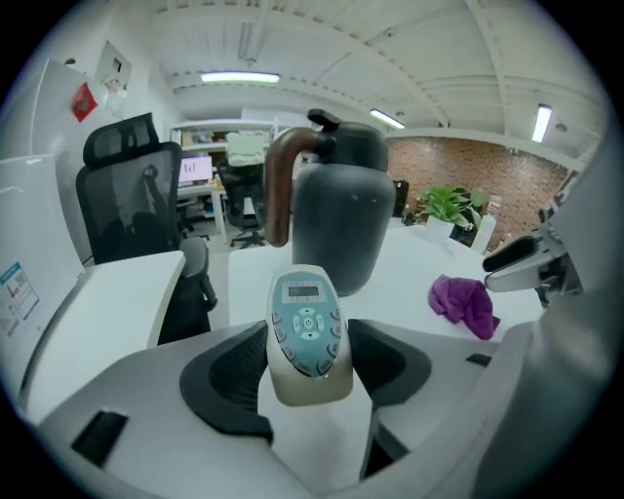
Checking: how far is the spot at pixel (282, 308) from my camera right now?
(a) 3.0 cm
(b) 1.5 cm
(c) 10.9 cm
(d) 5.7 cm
c
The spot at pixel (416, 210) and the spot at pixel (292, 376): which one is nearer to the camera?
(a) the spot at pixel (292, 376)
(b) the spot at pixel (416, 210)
a
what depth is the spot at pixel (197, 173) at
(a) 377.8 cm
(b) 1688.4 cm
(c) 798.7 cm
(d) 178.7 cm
d
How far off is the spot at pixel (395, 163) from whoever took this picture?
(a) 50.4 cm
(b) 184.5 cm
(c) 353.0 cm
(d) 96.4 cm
c
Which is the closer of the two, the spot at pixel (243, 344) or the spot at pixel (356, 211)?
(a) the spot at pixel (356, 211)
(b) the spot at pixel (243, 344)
b
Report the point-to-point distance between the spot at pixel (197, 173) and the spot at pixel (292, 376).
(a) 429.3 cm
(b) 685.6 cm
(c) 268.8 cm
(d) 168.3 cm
c
